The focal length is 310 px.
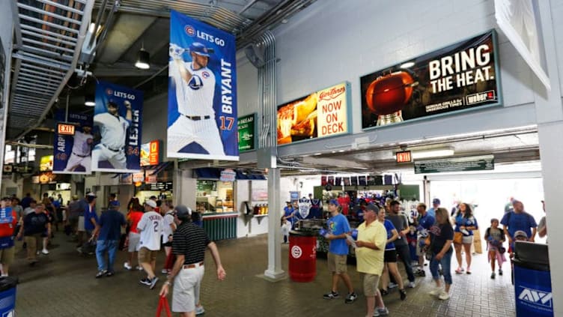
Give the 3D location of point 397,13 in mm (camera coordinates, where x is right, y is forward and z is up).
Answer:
(1948, 5121, 2418)

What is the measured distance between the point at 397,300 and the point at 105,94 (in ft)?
28.2

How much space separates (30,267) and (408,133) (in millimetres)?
9518

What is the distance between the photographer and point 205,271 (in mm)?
7492

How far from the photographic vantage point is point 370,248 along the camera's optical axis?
4406 mm

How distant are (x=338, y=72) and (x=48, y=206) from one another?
41.9 feet

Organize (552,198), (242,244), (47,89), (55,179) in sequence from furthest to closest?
(55,179), (242,244), (47,89), (552,198)

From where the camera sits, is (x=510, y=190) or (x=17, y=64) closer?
(x=17, y=64)

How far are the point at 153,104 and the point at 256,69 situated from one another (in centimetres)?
680

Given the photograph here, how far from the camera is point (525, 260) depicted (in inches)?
160

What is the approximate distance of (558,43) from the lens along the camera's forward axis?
3615mm

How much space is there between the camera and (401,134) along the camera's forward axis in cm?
497

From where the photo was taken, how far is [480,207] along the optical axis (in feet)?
47.9

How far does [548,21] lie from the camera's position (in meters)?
3.70

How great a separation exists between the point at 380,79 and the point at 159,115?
9918 millimetres

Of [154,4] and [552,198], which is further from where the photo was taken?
[154,4]

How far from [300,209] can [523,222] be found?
18.8ft

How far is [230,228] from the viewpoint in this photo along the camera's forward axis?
13.0 m

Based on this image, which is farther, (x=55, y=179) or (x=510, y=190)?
(x=55, y=179)

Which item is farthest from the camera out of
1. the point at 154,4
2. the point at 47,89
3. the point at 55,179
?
the point at 55,179

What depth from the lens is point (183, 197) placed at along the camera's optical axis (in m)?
11.5

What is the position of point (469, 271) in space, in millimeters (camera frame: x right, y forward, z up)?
(4435, 7207, -2663)

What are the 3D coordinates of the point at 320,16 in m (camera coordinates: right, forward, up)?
(0.83, 6.43, 2.97)
